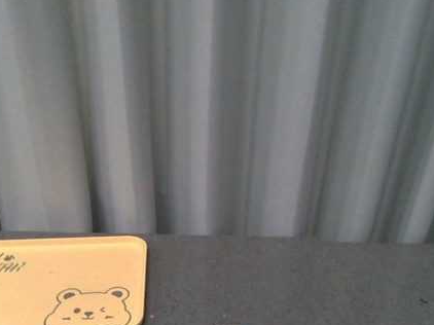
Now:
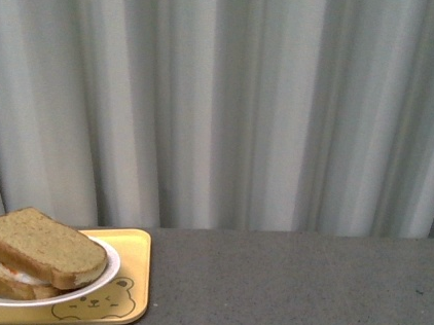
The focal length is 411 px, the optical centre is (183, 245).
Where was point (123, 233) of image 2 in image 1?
[118, 240]
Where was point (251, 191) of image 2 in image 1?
[249, 196]
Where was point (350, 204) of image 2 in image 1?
[351, 209]
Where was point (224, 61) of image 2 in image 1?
[222, 63]
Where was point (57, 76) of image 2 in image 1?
[48, 79]
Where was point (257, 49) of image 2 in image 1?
[255, 51]
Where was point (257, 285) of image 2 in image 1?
[257, 294]
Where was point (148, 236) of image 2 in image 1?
[144, 242]
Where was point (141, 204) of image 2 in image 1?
[136, 210]
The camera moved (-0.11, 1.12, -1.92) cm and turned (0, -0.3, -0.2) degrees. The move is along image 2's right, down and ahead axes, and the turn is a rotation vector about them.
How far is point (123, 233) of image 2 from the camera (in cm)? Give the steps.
Match in image 1: (118, 240)
Lens distortion: small
Without the rotation = (118, 240) rotated by (0, 0.3, 0.2) degrees = (120, 240)
Disparity in y = 240 − 233 = 7 px, too small to triangulate
Depth by eye ≈ 69.8 cm
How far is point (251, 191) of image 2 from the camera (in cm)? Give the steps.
Match in image 1: (249, 196)
Lens distortion: small
Without the rotation = (249, 196) rotated by (0, 0.3, 0.2) degrees = (251, 196)
Disparity in y = 196 − 191 = 5 px, too small to triangulate
Depth by eye ≈ 72.9 cm
